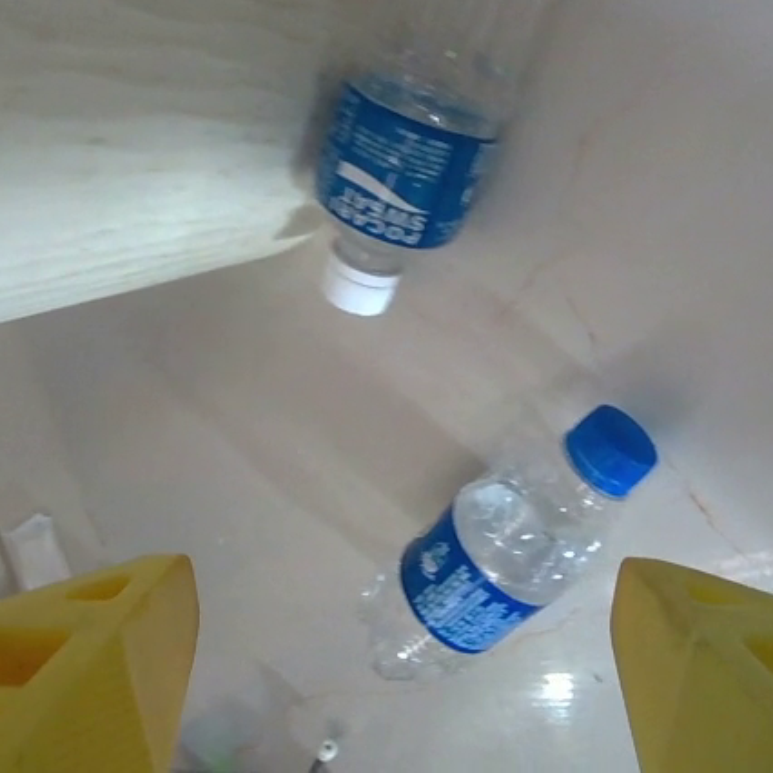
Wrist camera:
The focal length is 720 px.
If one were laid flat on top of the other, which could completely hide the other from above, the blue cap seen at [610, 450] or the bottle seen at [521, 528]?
the bottle
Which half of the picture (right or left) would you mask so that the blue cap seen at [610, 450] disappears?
right
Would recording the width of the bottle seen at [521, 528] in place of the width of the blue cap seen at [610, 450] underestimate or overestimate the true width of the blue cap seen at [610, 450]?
overestimate
